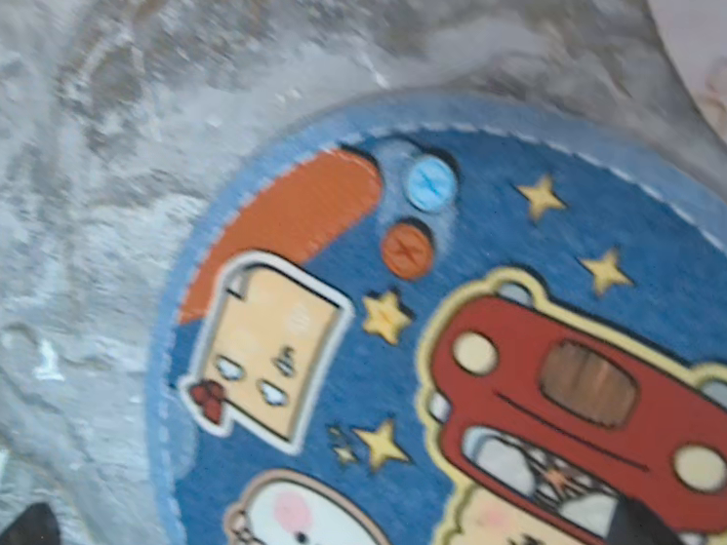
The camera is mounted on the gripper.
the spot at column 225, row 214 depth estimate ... 19.0cm
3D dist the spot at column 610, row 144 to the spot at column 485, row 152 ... 2.8cm
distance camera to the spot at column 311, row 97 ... 17.3cm
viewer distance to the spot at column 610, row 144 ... 14.8cm
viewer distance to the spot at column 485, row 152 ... 15.8cm
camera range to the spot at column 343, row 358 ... 18.6cm
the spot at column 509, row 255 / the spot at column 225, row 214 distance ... 8.2cm
